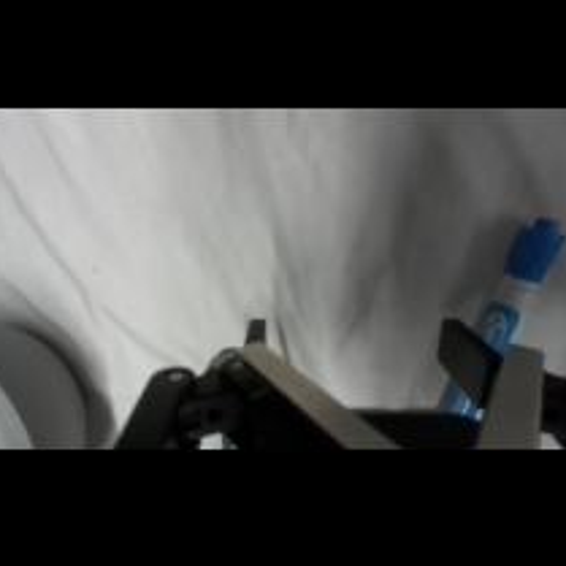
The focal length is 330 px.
The 3D distance between the surface at <301, 269> and the surface at <361, 391> comes to 8.1 cm.
Given the surface at <182, 291> and the surface at <496, 296>, the farther one from the lens is the surface at <182, 291>.
Of the two, the surface at <361, 391> and the surface at <542, 301>, the farther is the surface at <361, 391>.
The vector from the surface at <347, 361> to the surface at <182, 291> has a length of 11.4 cm.
